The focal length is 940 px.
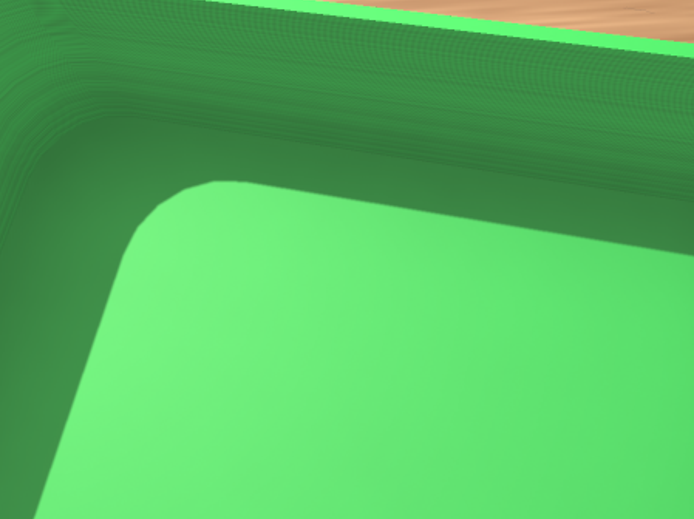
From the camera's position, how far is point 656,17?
29.8 centimetres

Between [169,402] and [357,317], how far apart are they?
60mm

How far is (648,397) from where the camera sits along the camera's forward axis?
0.25 meters

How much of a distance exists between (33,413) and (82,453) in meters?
0.02

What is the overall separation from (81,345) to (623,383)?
6.14 inches

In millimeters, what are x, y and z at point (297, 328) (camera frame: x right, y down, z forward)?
(-14, 20, 272)

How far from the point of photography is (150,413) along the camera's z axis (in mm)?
268

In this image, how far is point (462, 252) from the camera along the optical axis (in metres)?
0.27

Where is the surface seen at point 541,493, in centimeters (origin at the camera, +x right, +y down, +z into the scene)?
(5.1, 6.1, 24.7)

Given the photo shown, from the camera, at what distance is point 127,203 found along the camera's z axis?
0.29m

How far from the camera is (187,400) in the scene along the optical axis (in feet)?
0.88

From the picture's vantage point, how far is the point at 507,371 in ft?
0.85

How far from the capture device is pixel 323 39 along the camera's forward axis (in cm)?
23.6
